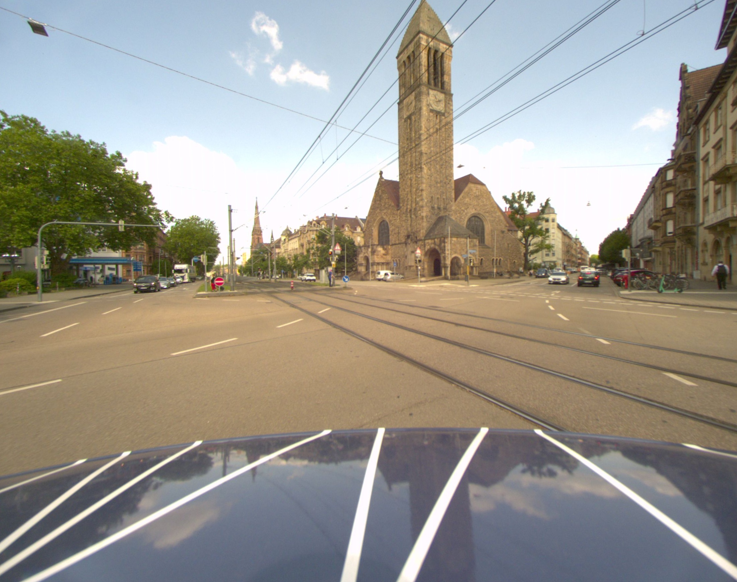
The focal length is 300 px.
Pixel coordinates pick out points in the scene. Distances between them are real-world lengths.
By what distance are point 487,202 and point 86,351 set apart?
204 feet

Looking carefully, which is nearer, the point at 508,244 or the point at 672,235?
the point at 672,235

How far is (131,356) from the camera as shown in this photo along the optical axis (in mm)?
6818

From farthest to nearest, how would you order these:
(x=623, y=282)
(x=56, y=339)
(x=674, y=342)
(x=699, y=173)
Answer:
1. (x=699, y=173)
2. (x=623, y=282)
3. (x=56, y=339)
4. (x=674, y=342)

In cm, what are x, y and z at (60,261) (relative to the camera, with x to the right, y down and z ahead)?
(-4041, -394, 4199)

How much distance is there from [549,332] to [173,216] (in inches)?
2125

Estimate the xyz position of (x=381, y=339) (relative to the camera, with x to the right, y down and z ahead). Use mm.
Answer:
(372, 1257, 8006)

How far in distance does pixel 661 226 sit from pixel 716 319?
45269 millimetres

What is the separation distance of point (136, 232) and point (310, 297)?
39702mm

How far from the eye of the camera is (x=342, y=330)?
347 inches

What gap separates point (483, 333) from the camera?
27.7ft

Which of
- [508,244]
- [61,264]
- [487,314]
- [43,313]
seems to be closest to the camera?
[487,314]

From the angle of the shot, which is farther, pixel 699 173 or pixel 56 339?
pixel 699 173

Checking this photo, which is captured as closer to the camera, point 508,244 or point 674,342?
point 674,342

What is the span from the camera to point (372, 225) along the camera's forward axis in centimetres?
6355

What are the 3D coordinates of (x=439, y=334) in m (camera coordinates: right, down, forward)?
(2.04, 1.20, 8.62)

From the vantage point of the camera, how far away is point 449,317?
11.5 m

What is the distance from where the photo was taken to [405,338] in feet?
26.7

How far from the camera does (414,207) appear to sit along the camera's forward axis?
5183 centimetres

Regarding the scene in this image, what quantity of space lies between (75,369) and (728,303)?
25.1 meters

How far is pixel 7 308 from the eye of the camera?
711 inches

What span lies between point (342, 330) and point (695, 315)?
1473 centimetres

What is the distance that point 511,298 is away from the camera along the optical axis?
20.0 m
